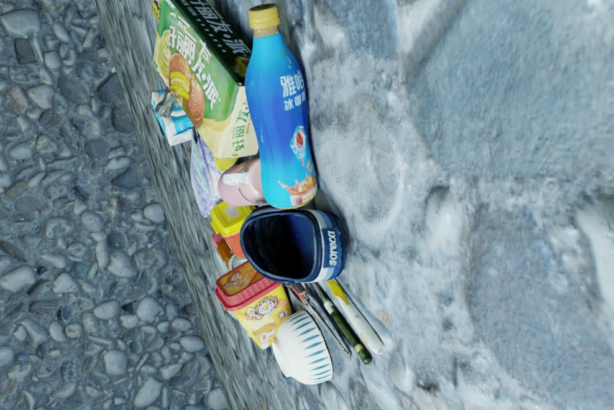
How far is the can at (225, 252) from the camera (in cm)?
119.5
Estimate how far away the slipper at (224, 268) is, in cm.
131.3
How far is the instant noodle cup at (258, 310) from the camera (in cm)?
99.2
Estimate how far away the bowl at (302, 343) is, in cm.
90.7
